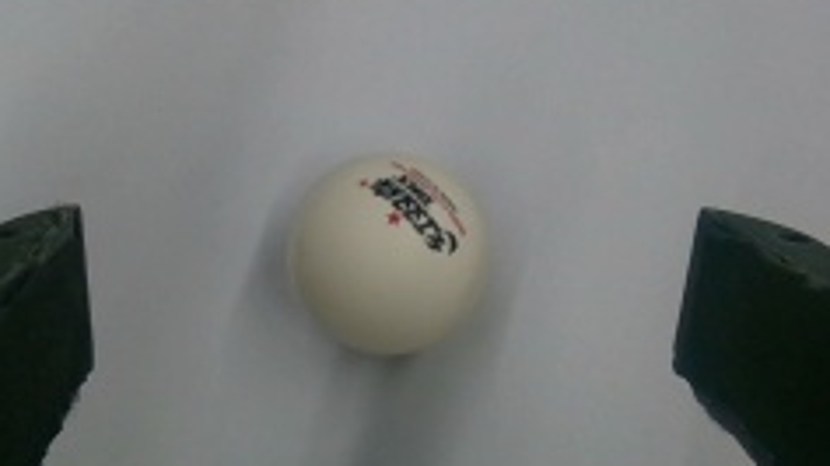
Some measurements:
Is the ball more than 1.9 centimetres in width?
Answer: Yes
